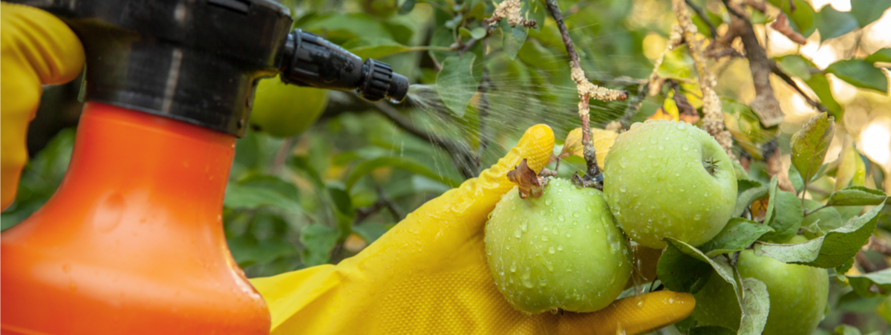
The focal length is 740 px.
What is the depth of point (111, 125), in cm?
28.5
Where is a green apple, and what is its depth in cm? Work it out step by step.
Position in the image: (556, 249)
Opposite edges: (486, 228), (629, 271)
Size in the image = √((629 - 486)² + (271 - 228)²) = 149 px
Actual size ≈ 6.8 cm
Distance from the camera = focal length · actual size / size in the image = 740 · 6.8 / 149 = 33.8 cm
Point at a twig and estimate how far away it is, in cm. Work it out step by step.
Position in the image: (797, 88)
Opposite edges: (771, 64), (825, 111)
Size in the image = √((825 - 771)² + (111 - 64)²) = 72 px
Actual size ≈ 4.9 cm
Distance from the camera = focal length · actual size / size in the image = 740 · 4.9 / 72 = 50.4 cm
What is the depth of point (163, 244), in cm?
28.3
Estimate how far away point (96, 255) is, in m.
0.272
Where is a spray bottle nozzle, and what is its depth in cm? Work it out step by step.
Position in the image: (338, 68)
Opposite edges: (282, 52), (407, 90)
Size in the image = √((407 - 282)² + (90 - 52)²) = 131 px
Actual size ≈ 6.0 cm
Distance from the camera = focal length · actual size / size in the image = 740 · 6.0 / 131 = 33.9 cm
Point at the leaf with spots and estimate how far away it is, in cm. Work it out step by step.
Position in the image: (826, 244)
Opposite edges: (756, 254), (875, 228)
Size in the image = √((875 - 756)² + (254 - 228)²) = 122 px
Actual size ≈ 5.3 cm
Distance from the camera = focal length · actual size / size in the image = 740 · 5.3 / 122 = 32.1 cm
